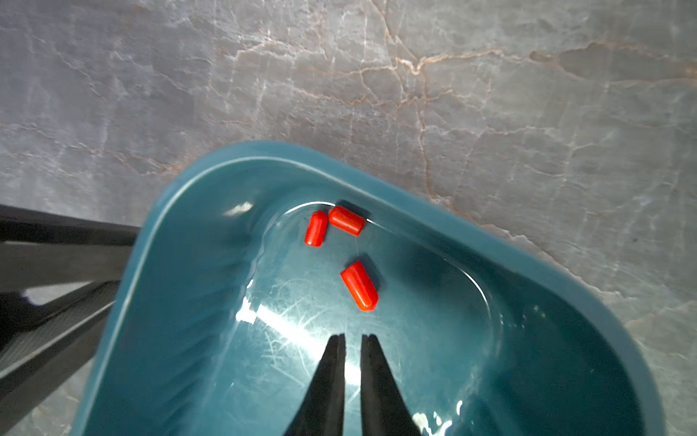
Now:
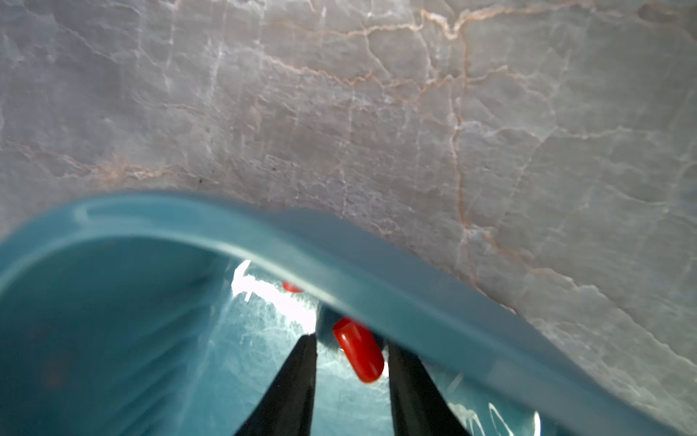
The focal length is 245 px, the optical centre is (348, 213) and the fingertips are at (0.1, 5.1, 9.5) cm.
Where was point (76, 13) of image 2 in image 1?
[167, 64]
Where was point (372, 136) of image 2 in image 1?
[366, 137]
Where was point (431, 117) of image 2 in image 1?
[405, 124]
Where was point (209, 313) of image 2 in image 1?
[249, 268]
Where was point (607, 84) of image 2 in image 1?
[516, 99]
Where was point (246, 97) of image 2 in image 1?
[281, 114]
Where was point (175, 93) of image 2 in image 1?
[231, 113]
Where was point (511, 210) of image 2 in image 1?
[462, 184]
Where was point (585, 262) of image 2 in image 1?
[516, 218]
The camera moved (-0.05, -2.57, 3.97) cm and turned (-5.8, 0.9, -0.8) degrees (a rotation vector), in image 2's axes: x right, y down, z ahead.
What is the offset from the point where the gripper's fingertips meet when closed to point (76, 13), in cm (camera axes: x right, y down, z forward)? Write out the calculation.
Match in image 1: (167, 64)
Lens distortion: small
Without the rotation = (167, 64) rotated by (5.8, -0.9, 0.8) degrees = (150, 23)
Parallax in x = 150 - 76 = 74 px
Pixels from centre = 150 - 348 = -198 px
Depth = (focal length * move right - pixels from centre * move ahead) / parallax = (245 * (-0.05) - (-198) * 3.97) / 74 = (-12.25 - (-786.06)) / 74 = 773.81 / 74 = 10.5 cm
Right of the camera ~ -11.8 cm
Down from the camera ~ -8.0 cm
From the fingertips = (right, down, depth) - fingertips = (-11.8, -8.0, 10.5) - (0.1, 5.1, 9.5) = (-11.9, -13.1, 1.0) cm
Would closing now pinch that exact spot? no
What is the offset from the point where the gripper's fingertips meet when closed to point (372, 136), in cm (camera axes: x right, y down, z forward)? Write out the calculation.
Match in image 1: (366, 137)
Lens distortion: small, but non-square pixels can throw off triangulation
Depth by eye ~ 9.2 cm
Right of the camera ~ 0.9 cm
Down from the camera ~ -2.7 cm
From the fingertips = (right, down, depth) - fingertips = (0.9, -2.7, 9.2) - (0.1, 5.1, 9.5) = (0.8, -7.8, -0.3) cm
Would closing now pinch that exact spot? no
